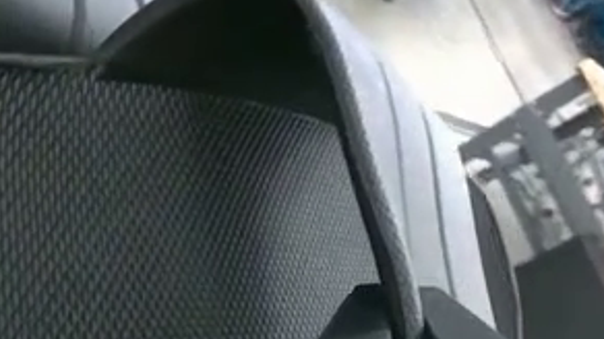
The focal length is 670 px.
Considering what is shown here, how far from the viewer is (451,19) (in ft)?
14.058

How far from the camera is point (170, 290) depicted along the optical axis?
12.2cm

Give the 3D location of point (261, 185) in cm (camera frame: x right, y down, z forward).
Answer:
(-0.8, 0.3, 13.8)

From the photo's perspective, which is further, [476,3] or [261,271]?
[476,3]

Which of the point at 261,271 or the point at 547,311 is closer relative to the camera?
the point at 261,271

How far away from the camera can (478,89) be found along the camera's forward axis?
3.976 meters

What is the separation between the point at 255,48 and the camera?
0.132 metres

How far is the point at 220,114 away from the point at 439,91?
135.77 inches

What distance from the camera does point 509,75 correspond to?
183.01 inches

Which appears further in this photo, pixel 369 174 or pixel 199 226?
pixel 199 226

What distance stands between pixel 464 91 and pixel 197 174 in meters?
3.799

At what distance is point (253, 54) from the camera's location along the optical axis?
0.438 ft

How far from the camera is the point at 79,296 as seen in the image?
113 millimetres

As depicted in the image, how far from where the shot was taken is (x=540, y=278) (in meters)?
2.300

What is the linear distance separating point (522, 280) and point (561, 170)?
58.5 cm

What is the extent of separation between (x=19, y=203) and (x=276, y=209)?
0.047 m

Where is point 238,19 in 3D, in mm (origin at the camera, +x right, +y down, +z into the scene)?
(-11, -27, 126)

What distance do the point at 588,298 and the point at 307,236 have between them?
90.86 inches

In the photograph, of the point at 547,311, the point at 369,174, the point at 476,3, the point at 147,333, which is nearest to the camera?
the point at 369,174

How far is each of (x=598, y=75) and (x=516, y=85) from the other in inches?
81.54

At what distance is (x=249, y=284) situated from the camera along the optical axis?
130mm

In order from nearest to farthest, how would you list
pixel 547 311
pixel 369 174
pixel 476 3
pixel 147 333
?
pixel 369 174 < pixel 147 333 < pixel 547 311 < pixel 476 3

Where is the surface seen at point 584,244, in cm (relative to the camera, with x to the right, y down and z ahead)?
(96.5, 25.7, 222.9)
